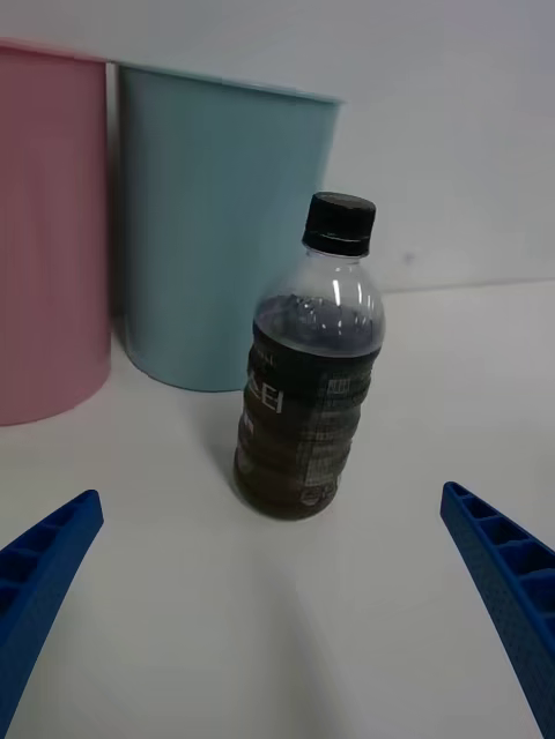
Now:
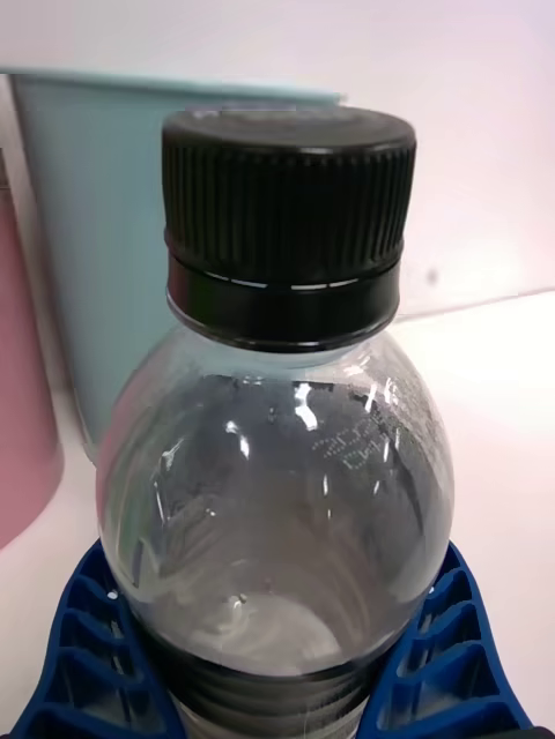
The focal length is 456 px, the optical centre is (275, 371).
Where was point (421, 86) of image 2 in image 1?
[406, 98]
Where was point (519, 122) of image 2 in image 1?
[485, 136]
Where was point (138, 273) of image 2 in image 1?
[195, 207]
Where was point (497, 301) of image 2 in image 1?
[464, 288]
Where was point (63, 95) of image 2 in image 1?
[162, 82]
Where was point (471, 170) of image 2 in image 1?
[444, 171]
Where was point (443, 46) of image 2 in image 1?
[425, 69]
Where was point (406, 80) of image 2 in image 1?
[394, 93]
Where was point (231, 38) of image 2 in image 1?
[262, 50]
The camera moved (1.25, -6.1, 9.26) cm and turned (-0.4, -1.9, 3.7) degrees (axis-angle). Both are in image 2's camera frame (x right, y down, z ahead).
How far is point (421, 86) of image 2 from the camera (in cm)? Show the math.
Match in image 1: (406, 98)
Lens distortion: small
Corrected for the turn = (406, 98) rotated by (0.4, 1.9, -3.7) degrees = (405, 83)
Shift in x = 405 - 421 = -16 px
Pixels from centre = 405 - 275 = 130 px
Depth = (focal length · move right - pixels from centre · move ahead) / shift = (456 · 1.25 - 130 · 9.26) / (-16) = (570 - 1203.8) / (-16) = -633.8 / (-16) = 39.6 cm
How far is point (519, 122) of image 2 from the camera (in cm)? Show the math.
Match in image 1: (485, 136)
Lens distortion: small
Corrected for the turn = (485, 136) rotated by (0.4, 1.9, -3.7) degrees = (488, 114)
Shift in x = 488 - 519 = -31 px
Pixels from centre = 488 - 275 = 213 px
Depth = (focal length · move right - pixels from centre · move ahead) / shift = (456 · 1.25 - 213 · 9.26) / (-31) = (570 - 1972.38) / (-31) = -1402.38 / (-31) = 45.2 cm
